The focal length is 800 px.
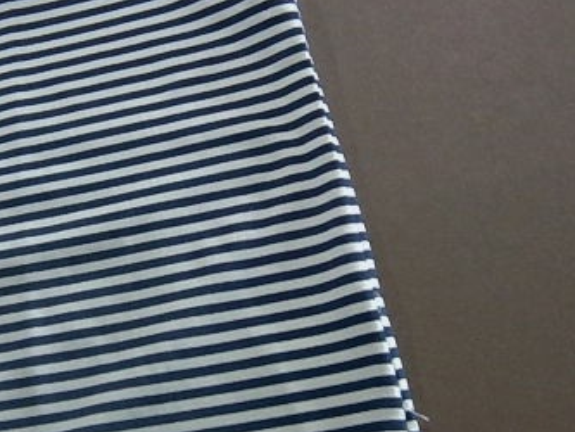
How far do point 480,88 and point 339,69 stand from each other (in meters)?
0.048

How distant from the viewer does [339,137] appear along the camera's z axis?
0.269m

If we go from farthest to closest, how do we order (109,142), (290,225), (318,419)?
(109,142) → (290,225) → (318,419)

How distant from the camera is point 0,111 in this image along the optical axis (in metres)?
0.284

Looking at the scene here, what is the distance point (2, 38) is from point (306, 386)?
6.75 inches

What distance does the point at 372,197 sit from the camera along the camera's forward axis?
0.854 ft

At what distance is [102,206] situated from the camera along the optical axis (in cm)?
26.5

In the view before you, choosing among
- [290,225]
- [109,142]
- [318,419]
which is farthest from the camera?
[109,142]

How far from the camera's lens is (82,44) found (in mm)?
289

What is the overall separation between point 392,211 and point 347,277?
0.029 metres

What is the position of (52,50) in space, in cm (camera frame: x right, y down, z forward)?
(-8.5, -6.0, 29.0)

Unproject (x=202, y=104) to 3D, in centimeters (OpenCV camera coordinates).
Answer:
(-2.9, -3.8, 27.3)

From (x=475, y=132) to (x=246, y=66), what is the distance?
3.14 inches

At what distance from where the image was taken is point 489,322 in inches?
9.58

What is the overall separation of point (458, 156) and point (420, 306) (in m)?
0.051

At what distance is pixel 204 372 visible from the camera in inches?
9.51

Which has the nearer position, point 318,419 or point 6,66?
point 318,419

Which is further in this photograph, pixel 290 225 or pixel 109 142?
pixel 109 142

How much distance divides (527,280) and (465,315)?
0.071 feet

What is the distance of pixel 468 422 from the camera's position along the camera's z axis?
0.235 metres

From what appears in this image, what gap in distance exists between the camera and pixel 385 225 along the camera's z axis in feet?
0.843

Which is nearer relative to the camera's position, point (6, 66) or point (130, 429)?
point (130, 429)

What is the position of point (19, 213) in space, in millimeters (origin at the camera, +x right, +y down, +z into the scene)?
(-91, -1, 268)
